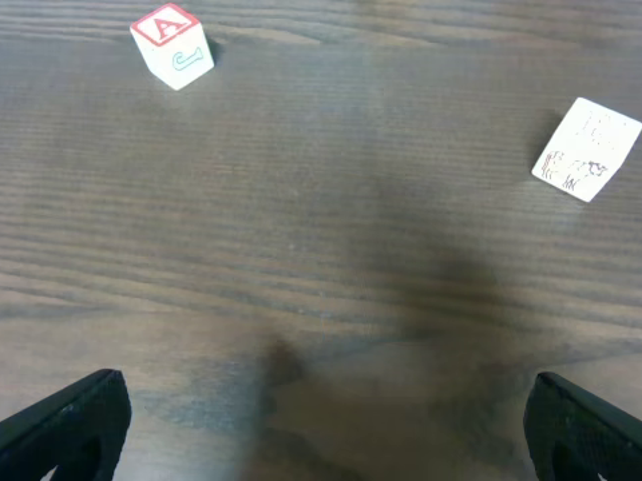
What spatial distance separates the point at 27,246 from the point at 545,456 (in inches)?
9.14

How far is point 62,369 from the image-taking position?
183mm

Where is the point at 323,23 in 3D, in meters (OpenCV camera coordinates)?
(0.001, -0.143, 0.285)

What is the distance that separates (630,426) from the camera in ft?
0.222

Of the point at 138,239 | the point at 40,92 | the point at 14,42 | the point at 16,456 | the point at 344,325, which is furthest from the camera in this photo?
the point at 14,42

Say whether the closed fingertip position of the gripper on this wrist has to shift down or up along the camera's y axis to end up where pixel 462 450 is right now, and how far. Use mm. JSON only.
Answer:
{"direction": "down", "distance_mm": 45}

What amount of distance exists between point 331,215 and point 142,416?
11.9 cm

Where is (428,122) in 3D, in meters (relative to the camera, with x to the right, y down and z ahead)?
(0.059, -0.065, 0.238)

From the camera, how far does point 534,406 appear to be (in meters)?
0.092

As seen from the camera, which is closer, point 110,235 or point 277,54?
point 110,235

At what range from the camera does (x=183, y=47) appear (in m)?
0.245

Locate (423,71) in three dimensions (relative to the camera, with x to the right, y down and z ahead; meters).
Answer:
(0.061, -0.101, 0.258)

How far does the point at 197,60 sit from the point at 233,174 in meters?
0.081

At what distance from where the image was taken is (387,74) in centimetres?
25.9

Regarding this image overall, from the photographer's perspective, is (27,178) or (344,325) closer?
(344,325)

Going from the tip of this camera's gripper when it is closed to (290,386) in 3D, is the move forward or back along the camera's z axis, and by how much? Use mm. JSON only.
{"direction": "forward", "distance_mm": 80}

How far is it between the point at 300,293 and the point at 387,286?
39 mm

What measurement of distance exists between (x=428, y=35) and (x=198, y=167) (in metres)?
0.167

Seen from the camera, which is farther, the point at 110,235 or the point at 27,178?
the point at 27,178

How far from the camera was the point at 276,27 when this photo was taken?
285mm

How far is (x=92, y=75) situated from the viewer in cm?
27.1

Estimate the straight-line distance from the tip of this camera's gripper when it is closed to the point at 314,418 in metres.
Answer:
0.082

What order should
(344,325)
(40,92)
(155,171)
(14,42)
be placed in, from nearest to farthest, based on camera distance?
(344,325) → (155,171) → (40,92) → (14,42)

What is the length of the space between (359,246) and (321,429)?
0.081m

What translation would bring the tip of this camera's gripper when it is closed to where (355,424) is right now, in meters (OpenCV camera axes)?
(0.014, 0.037, 0.072)

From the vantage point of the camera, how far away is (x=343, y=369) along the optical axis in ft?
0.582

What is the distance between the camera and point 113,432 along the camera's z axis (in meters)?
0.091
